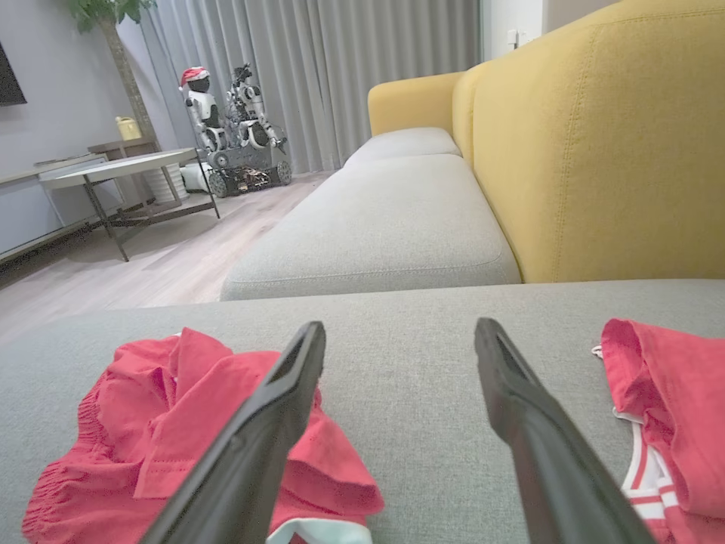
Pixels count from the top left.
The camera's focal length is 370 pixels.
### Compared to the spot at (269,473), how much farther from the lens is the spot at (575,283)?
About 0.380m

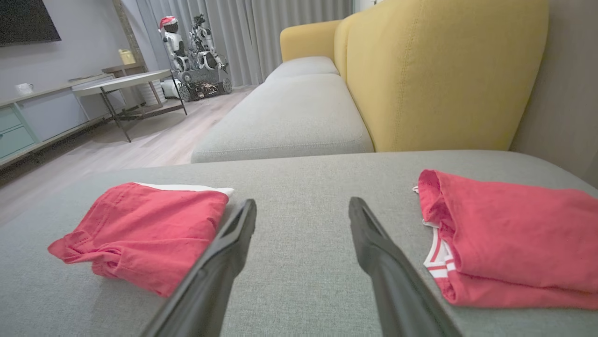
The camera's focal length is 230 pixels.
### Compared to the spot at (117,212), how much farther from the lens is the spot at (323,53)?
About 2.289m

